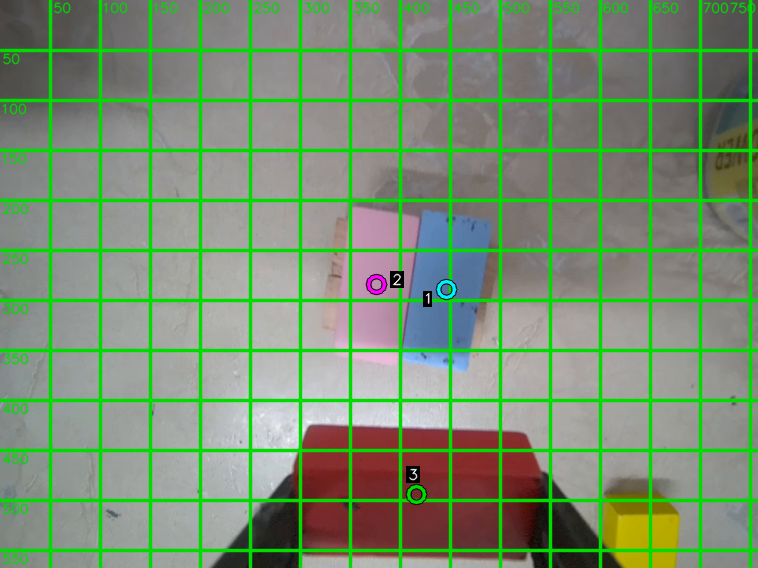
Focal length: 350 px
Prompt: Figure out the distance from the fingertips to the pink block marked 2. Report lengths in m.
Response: 0.079 meters.

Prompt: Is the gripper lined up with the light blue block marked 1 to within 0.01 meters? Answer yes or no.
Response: No.

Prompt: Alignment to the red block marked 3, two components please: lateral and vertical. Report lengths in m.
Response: Translate 0.001 meters to the right and 0.010 meters up.

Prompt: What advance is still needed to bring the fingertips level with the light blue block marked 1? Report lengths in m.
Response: Around 0.070 meters to go.

